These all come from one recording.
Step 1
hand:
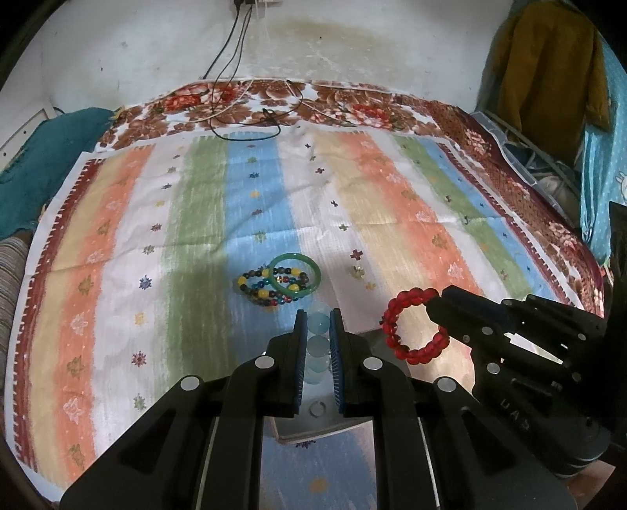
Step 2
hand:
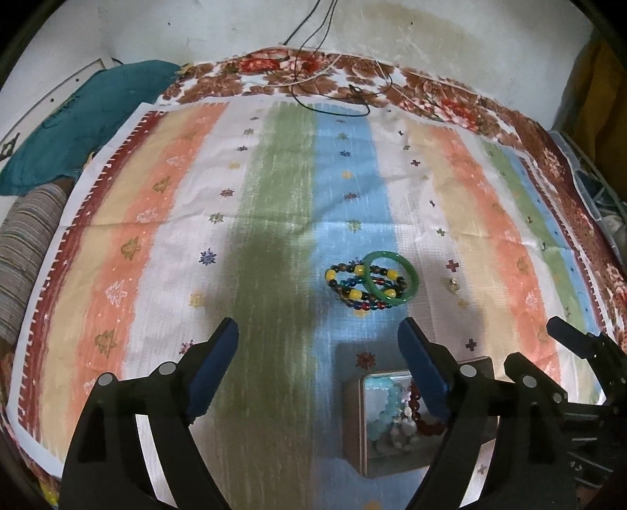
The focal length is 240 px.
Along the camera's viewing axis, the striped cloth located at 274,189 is 0.347 m out.
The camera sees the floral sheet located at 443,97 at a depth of 0.603 m.
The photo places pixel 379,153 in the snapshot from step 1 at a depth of 0.608 m.
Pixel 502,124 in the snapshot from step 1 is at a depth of 0.803 m.
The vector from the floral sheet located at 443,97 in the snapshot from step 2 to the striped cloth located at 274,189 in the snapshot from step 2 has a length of 0.712 m.
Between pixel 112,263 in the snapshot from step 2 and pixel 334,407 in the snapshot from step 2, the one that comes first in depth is pixel 334,407 in the snapshot from step 2.
